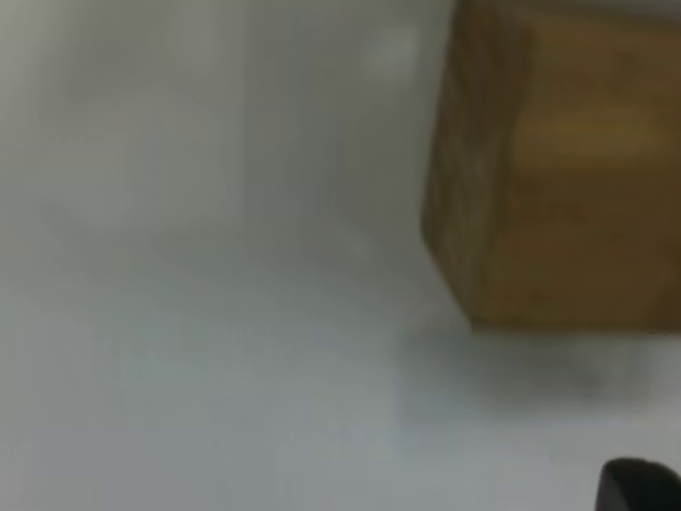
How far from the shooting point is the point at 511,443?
0.488 ft

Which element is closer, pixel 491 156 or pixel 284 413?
pixel 491 156

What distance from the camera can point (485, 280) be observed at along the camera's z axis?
0.106m

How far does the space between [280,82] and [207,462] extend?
0.056 meters

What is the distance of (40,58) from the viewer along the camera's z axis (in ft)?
0.398

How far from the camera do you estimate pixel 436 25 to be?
126 millimetres

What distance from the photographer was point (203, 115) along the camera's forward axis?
0.126 meters

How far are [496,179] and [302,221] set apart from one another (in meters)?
0.036

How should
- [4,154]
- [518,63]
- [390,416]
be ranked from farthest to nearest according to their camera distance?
[390,416], [4,154], [518,63]

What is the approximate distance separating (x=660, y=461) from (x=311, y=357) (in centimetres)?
5.8

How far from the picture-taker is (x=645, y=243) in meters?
0.106

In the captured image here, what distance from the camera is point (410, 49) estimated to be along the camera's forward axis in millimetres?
127

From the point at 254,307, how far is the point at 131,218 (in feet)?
0.067

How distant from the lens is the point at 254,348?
0.138 meters

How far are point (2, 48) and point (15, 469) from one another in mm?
59

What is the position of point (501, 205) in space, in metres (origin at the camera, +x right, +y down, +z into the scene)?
(0.017, -0.005, 0.104)

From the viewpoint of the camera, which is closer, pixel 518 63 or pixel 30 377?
pixel 518 63

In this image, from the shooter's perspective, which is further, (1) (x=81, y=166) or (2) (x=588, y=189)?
(1) (x=81, y=166)

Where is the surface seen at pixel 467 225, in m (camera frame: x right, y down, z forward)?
(0.014, -0.003, 0.112)

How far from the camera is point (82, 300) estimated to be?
133 mm

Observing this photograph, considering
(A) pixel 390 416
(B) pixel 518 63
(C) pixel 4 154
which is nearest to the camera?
(B) pixel 518 63

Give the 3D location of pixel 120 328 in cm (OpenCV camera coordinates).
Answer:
(-3.0, 1.0, 13.5)
